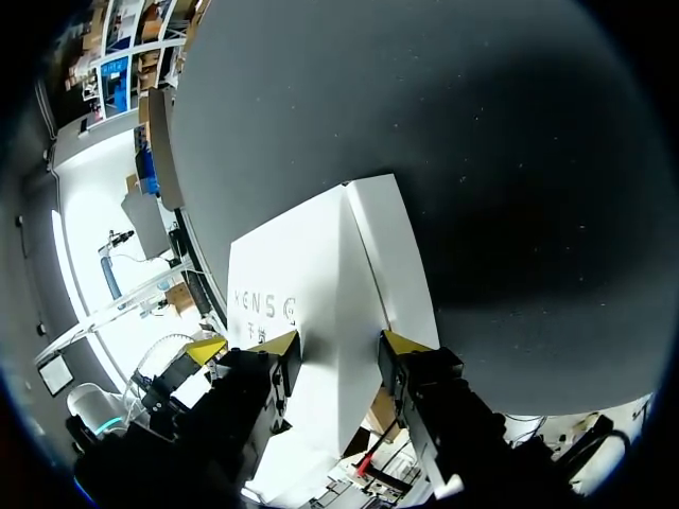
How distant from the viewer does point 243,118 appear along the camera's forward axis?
0.197 m

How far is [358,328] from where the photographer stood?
10.5cm

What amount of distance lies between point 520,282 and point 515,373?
0.245ft

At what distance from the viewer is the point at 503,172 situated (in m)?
0.080

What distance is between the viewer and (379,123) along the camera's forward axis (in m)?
0.113

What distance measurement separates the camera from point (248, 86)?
17.0cm

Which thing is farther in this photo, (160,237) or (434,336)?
(160,237)

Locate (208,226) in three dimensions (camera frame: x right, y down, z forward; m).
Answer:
(-0.298, -0.065, 0.433)

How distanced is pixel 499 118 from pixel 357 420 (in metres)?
0.169

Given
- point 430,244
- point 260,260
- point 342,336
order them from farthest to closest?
point 260,260
point 430,244
point 342,336

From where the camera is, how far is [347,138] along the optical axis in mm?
131

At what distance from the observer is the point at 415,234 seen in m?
0.128

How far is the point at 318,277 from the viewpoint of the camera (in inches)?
4.43

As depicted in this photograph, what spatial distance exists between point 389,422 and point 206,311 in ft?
4.520

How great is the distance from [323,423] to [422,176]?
5.81 inches

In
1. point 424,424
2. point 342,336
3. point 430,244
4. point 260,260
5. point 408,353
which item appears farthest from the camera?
point 260,260

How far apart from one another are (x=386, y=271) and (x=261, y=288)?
0.325 ft

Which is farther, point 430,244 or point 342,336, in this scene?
point 430,244

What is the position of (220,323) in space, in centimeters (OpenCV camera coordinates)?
(-78.4, 44.0, 123.6)

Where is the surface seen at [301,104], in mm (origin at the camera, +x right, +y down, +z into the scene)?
(-31, -116, 141)

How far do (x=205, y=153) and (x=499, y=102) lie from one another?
1.354 ft

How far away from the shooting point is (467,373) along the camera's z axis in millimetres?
135

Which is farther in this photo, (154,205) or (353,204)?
(154,205)
